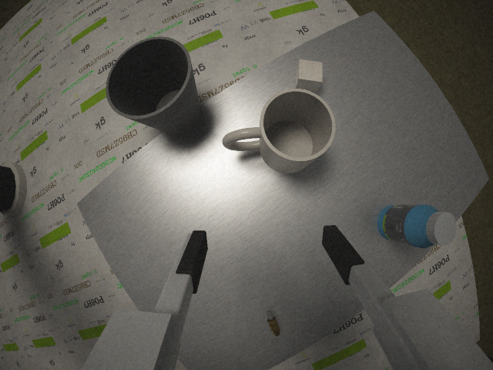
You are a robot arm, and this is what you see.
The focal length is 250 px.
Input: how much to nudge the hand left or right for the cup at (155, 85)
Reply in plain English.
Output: About 11.7cm to the left, I think.
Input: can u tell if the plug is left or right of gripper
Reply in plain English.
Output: For the plug, it's right.
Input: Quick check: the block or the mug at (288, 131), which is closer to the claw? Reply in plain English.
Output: The closer one is the mug.
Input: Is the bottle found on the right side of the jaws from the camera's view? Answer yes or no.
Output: Yes.
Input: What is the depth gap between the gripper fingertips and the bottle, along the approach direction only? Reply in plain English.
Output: 5.6cm or so.
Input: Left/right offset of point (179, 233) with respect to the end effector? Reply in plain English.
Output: Roughly 8.7cm to the left.
